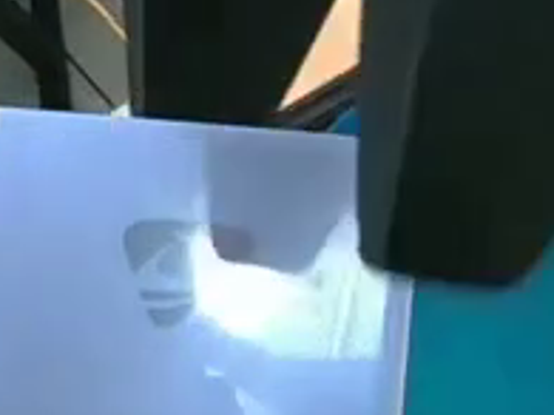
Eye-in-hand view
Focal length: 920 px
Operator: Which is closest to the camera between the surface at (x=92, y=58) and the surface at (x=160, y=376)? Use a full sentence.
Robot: Weighing the surface at (x=92, y=58) against the surface at (x=160, y=376) for camera distance, the nearer is the surface at (x=160, y=376).
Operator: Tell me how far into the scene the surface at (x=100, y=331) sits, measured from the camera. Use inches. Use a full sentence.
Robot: In camera coordinates, the surface at (x=100, y=331) has a depth of 3.4 inches.
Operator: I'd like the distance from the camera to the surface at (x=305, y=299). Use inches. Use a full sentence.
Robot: From the lens, the surface at (x=305, y=299) is about 3.6 inches away.
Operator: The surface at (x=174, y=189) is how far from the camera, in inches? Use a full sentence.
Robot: From the viewpoint of this photo, the surface at (x=174, y=189) is 3.5 inches away.
